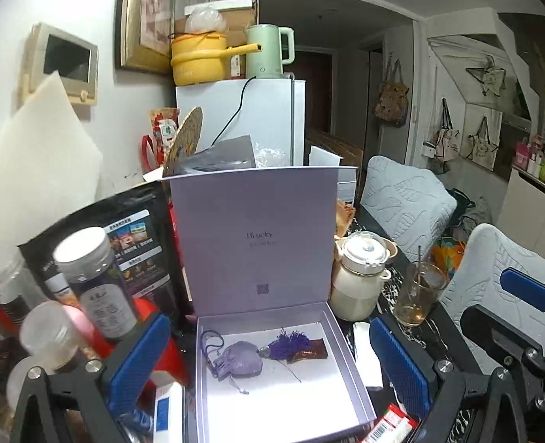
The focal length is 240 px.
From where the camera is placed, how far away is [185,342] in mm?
364

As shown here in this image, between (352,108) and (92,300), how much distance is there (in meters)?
3.554

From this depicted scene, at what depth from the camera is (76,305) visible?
8.82 inches

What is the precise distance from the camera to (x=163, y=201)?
311mm

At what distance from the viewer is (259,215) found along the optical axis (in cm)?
31.8

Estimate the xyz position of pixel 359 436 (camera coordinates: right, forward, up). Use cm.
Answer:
(12.6, 22.1, -29.4)

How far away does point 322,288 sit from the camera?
0.381 m

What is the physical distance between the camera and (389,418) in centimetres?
23.1

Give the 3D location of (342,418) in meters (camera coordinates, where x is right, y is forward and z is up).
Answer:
(0.104, 0.249, -0.276)

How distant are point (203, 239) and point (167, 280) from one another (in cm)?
9.0

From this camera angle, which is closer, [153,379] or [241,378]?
[153,379]

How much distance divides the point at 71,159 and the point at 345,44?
11.860 feet

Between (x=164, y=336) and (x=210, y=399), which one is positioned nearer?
(x=164, y=336)

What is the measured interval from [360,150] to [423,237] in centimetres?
68.7

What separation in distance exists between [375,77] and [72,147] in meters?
3.120

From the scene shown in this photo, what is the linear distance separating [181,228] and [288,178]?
0.508ft

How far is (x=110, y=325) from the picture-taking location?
0.182 m

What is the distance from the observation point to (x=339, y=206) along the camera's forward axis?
351 millimetres

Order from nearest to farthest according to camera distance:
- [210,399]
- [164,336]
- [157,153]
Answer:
[164,336] → [210,399] → [157,153]

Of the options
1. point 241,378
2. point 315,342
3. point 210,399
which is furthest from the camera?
point 315,342

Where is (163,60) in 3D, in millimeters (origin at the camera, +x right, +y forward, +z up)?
(-403, 700, 620)

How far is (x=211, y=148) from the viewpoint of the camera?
515 mm

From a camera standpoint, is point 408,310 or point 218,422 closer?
point 218,422
